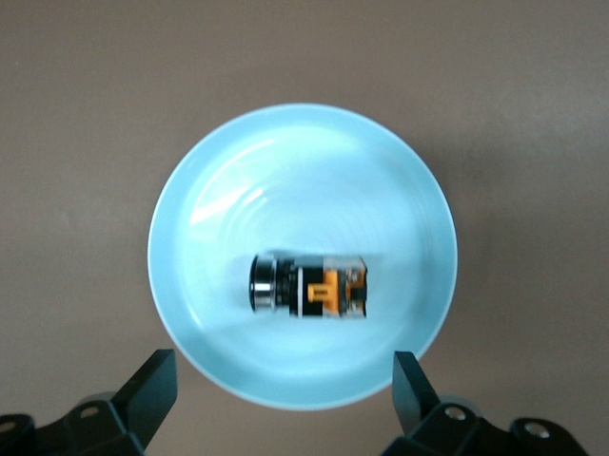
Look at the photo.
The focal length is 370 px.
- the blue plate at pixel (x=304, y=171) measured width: 18.5 centimeters
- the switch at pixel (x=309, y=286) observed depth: 20.4 centimeters
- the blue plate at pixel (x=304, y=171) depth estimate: 22.7 centimeters
